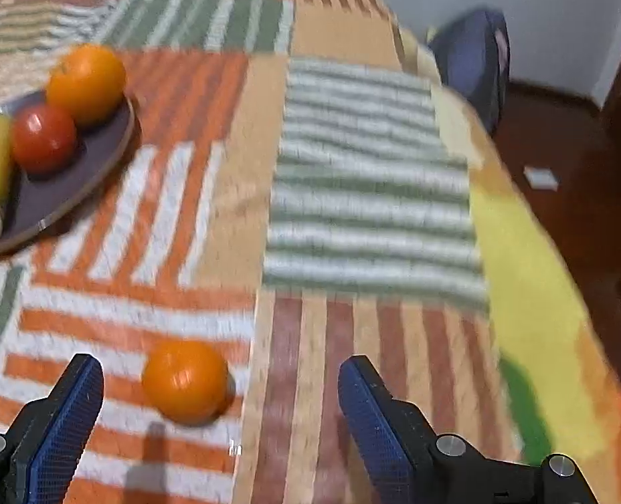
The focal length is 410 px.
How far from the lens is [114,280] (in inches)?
7.27

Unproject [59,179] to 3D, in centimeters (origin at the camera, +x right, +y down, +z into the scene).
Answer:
(-15.9, -4.9, 22.8)

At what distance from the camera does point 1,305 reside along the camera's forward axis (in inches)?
6.47

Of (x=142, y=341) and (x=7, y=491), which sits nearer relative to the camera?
(x=7, y=491)

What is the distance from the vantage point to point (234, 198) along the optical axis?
23.2cm

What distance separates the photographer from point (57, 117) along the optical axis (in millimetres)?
216

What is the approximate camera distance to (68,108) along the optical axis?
0.232 meters

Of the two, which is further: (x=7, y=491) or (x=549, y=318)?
(x=549, y=318)

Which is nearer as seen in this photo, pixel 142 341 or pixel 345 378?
pixel 345 378

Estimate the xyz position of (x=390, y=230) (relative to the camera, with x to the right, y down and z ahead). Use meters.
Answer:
(0.046, -0.012, 0.234)

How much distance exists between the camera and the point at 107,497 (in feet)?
0.401

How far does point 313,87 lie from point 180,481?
29.0 cm

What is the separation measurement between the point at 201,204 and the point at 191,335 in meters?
0.085

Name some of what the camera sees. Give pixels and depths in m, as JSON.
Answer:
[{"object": "blue bag", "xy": [472, 66], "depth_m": 1.183}, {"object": "plate", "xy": [70, 193], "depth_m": 0.206}, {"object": "lone small orange", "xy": [185, 382], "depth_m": 0.141}]

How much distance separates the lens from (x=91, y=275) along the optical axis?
18.5 cm

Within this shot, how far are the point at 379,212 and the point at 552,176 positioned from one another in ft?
4.533

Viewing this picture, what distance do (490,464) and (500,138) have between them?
153.6 centimetres

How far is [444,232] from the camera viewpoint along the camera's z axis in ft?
0.786
